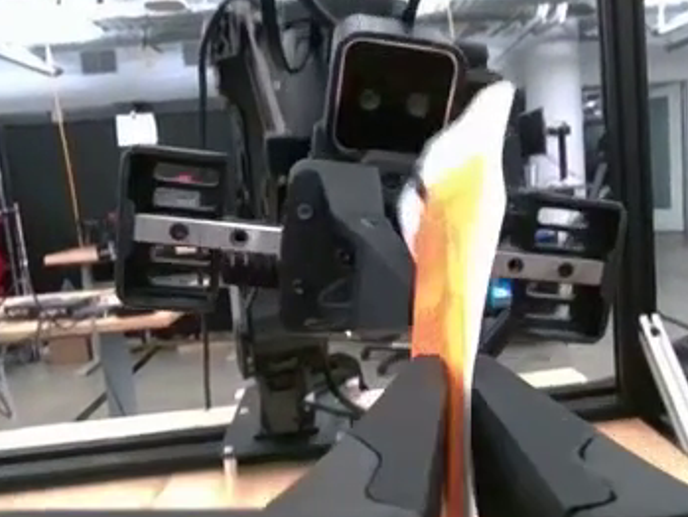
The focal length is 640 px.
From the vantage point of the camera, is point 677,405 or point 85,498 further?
point 85,498

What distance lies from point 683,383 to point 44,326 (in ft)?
5.707

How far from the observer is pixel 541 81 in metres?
4.675

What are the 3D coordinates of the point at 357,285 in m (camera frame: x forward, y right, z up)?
(0.181, 0.004, -0.008)

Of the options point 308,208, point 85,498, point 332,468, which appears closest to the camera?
point 332,468

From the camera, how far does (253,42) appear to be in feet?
1.521

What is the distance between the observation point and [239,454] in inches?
24.16

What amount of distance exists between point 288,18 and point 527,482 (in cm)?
27.6

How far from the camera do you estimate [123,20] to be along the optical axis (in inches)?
184.40

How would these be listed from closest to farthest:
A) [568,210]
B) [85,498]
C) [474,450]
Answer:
[474,450] < [568,210] < [85,498]

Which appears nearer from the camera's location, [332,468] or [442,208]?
[332,468]

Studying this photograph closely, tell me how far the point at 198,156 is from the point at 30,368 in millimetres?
4246

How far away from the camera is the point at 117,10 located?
4.604m

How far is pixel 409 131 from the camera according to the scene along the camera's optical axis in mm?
246

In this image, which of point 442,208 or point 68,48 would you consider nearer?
point 442,208

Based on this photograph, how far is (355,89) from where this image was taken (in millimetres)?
235

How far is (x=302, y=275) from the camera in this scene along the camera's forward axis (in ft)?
0.690

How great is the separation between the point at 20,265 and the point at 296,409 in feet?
13.419

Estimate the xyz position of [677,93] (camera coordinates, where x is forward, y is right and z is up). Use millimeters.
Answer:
(4661, 2530, 1251)

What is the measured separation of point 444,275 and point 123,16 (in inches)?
200.81

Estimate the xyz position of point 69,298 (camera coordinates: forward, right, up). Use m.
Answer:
(2.141, -0.882, -0.133)

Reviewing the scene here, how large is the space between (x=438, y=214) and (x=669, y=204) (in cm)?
519.5

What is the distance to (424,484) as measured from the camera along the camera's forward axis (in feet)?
0.208
